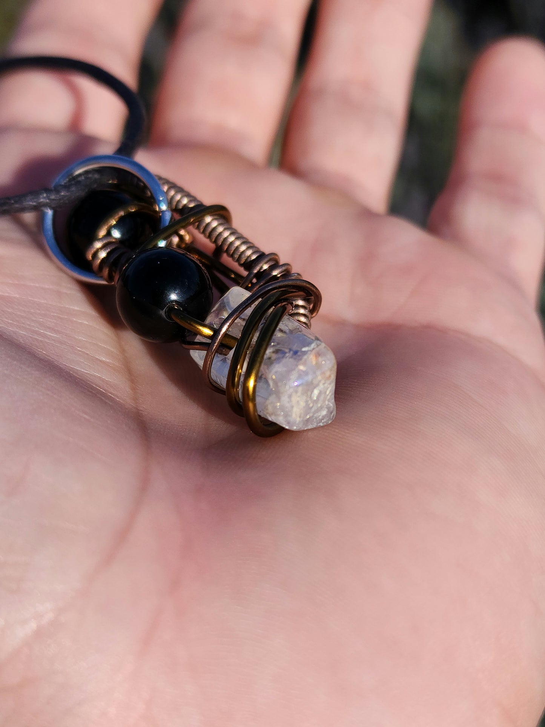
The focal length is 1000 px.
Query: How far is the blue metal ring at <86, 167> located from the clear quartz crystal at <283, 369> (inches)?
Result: 1.5 in.
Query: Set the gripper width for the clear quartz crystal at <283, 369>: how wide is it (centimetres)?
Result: 0.9 cm.
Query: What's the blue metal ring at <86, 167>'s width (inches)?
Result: 0.6 in.
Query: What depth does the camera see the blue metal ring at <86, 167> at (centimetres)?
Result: 11.5 cm.
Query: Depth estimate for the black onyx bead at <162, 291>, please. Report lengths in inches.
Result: 4.0 in.
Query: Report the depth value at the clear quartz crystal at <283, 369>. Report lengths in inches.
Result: 3.8 in.
